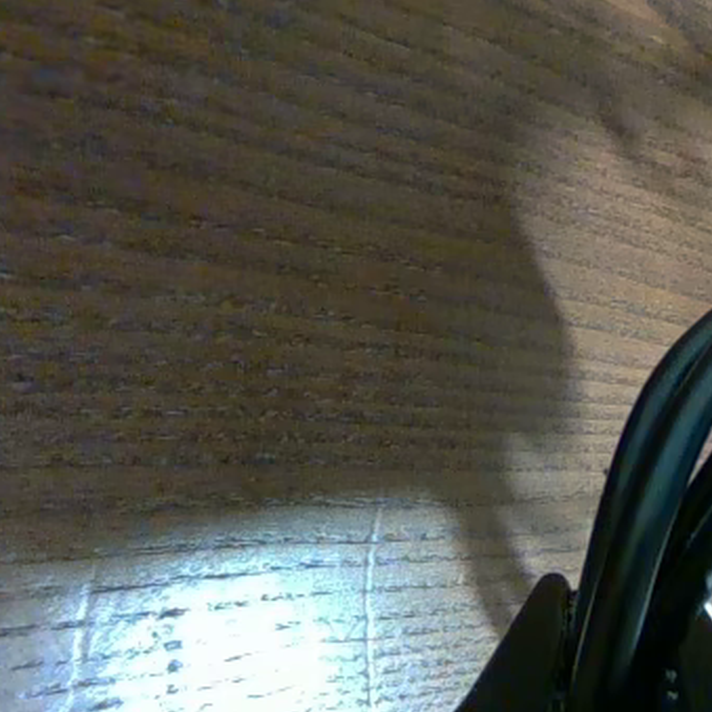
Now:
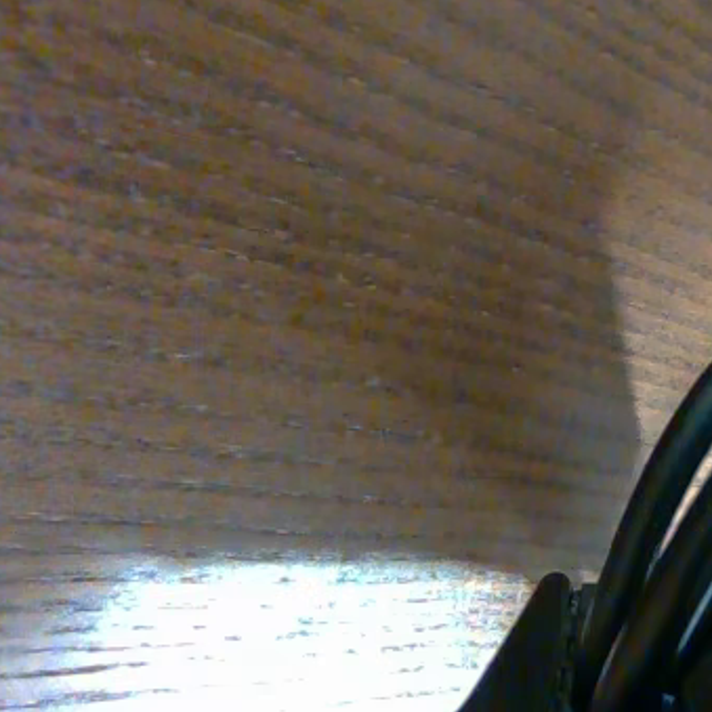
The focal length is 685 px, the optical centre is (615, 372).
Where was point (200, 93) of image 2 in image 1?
out of view
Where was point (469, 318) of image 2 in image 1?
[245, 425]
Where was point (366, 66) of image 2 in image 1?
[74, 221]
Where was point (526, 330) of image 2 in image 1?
[310, 425]
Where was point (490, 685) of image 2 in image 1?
on the gripper
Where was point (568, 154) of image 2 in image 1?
[311, 261]
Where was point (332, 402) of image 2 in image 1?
[117, 528]
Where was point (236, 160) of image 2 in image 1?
out of view
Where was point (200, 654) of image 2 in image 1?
out of view
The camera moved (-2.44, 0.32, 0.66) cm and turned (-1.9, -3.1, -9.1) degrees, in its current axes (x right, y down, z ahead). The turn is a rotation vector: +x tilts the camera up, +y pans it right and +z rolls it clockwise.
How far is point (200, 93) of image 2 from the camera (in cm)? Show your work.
In image 1: out of view, so can't triangulate
Depth ≈ 5.9 cm
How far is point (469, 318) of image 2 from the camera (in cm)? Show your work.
In image 1: (245, 425)
Lens distortion: small
Corrected for the turn = (245, 425) rotated by (1.9, 3.1, 9.1) degrees = (290, 347)
Disparity in x = 290 − 469 = -179 px
Pixels from centre = 290 − 615 = -325 px
Depth = (focal length × move right − pixels from centre × move ahead) / disparity = (685 × (-2.44) − (-325) × 0.66) / (-179) = (-1671.4 − (-214.5)) / (-179) = -1456.9 / (-179) = 8.1 cm
